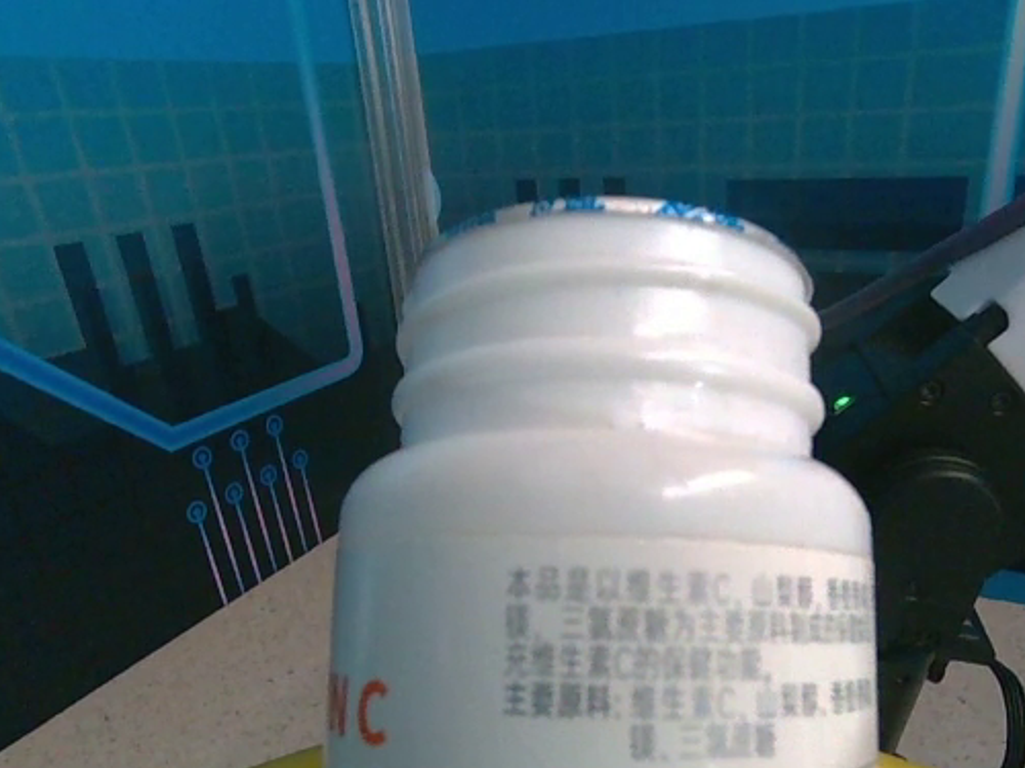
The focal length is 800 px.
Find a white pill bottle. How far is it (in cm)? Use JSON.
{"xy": [601, 744], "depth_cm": 4.5}
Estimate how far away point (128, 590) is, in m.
0.578
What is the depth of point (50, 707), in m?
0.536
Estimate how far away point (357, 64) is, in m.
0.692
